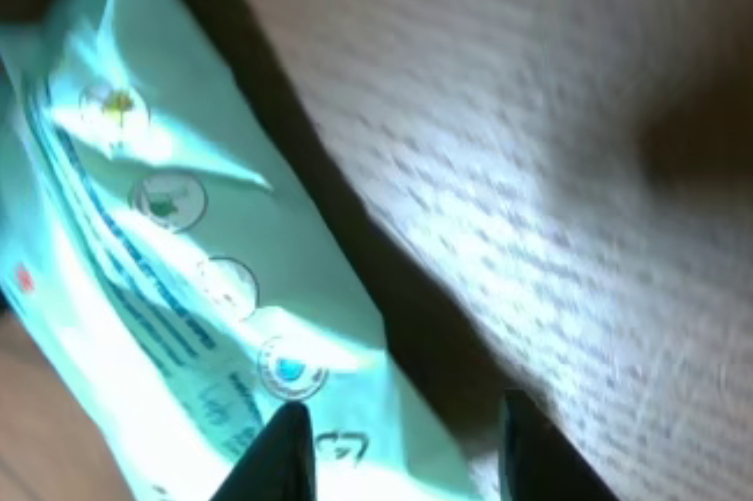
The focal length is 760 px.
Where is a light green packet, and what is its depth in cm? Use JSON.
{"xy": [179, 284], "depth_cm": 13.2}
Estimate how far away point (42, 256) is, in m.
0.141
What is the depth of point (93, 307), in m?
0.135
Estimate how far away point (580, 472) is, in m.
0.072
